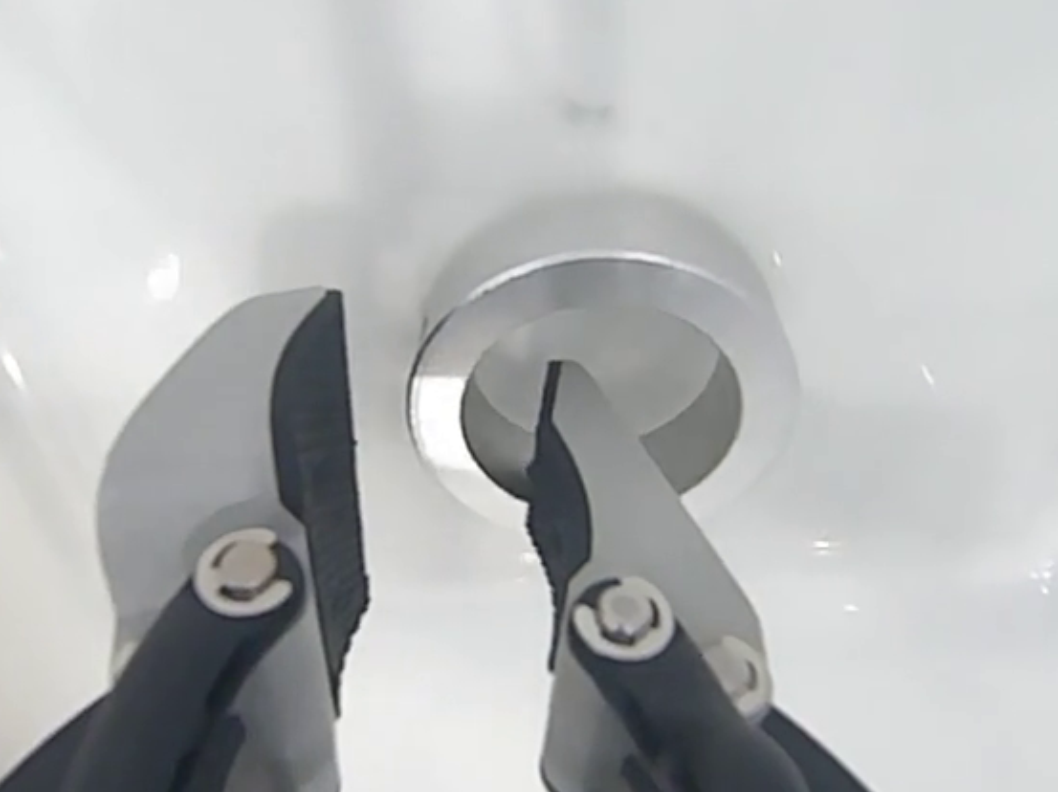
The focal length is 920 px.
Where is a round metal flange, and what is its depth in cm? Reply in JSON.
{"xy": [636, 291], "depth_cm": 11.6}
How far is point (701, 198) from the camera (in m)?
0.116
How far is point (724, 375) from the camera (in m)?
0.125
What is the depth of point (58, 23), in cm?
10.9
